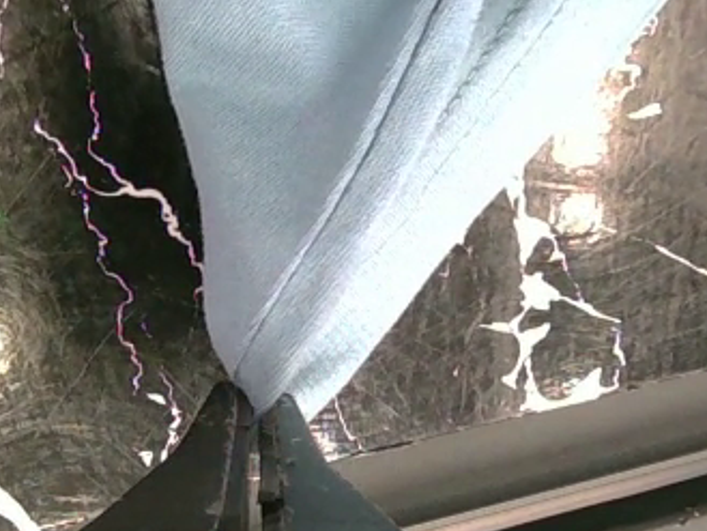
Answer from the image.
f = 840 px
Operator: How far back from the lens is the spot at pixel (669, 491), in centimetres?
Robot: 21.3 cm
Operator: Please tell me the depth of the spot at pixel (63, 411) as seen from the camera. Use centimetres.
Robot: 15.5 cm
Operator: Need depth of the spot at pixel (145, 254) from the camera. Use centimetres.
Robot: 14.8 cm
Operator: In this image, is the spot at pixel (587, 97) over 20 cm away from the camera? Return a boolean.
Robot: false
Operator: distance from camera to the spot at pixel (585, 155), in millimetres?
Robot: 167 mm
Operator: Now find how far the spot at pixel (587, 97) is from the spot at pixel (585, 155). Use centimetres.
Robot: 1.2 cm
